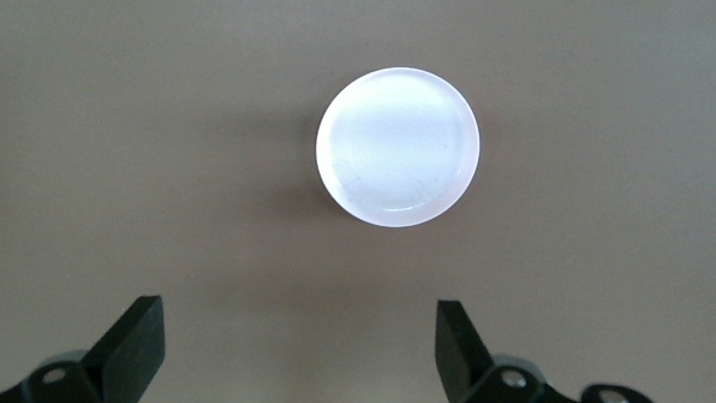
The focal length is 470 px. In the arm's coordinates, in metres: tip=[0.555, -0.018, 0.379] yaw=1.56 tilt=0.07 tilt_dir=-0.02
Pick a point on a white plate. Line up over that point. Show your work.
White plate: at (397, 144)
Going straight down, the gripper lands at: (321, 135)
Gap right in the picture ≈ 0.086 m
Gap up in the picture ≈ -0.013 m
Picture right, in the arm's axes = (cos(yaw), sin(yaw)) = (cos(1.56), sin(1.56)) = (0.011, 1.000)
Picture up, in the arm's axes = (-sin(yaw), cos(yaw)) = (-1.000, 0.011)
Move = gap right · picture right + gap up · picture up = 0.086 · (0.011, 1.000) + (-0.013) · (-1.000, 0.011) = (0.014, 0.086) m
New position = tip + move = (0.555, -0.018) + (0.014, 0.086) = (0.569, 0.068) m
Distance to move = √(0.014² + 0.086²) = 0.087 m
Lined up before moving (within 0.02 m)? 0.087 ≥ 0.02, so no
